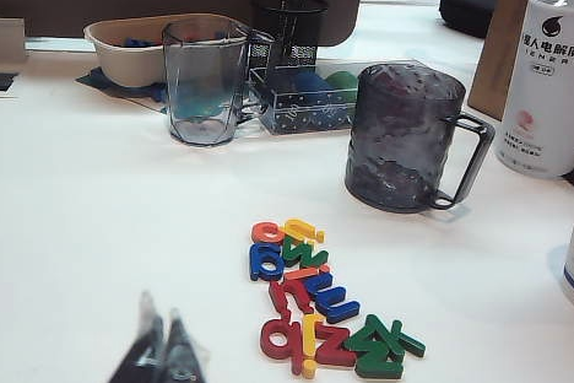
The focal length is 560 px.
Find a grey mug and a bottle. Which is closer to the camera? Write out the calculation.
Grey mug: at (406, 138), depth ≈ 41.9 cm
Bottle: at (551, 71), depth ≈ 46.3 cm
Depths: 41.9 < 46.3
Answer: grey mug
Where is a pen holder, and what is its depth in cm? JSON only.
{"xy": [291, 30], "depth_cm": 64.0}
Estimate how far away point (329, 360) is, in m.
0.303
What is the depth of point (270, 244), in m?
0.386
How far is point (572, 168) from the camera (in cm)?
50.4
